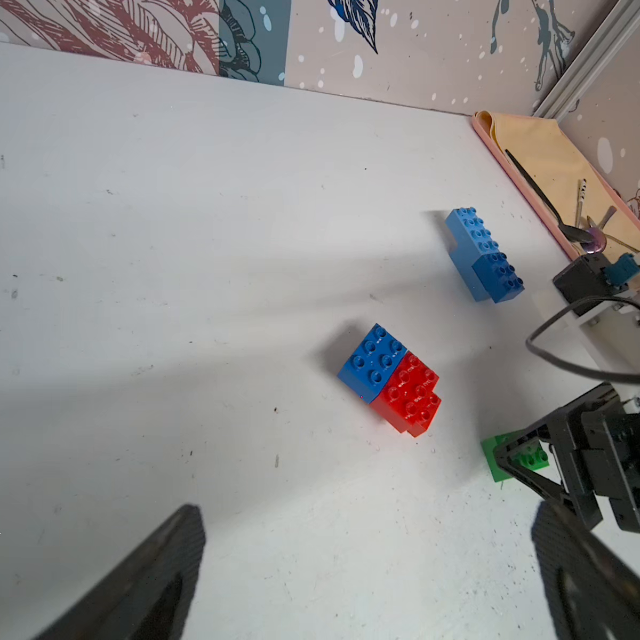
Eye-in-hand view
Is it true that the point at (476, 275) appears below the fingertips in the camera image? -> No.
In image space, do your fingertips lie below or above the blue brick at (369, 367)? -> Below.
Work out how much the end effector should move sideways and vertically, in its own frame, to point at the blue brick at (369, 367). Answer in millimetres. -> Right by 3mm / down by 67mm.
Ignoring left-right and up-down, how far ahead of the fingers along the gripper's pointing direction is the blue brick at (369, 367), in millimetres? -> About 160mm.
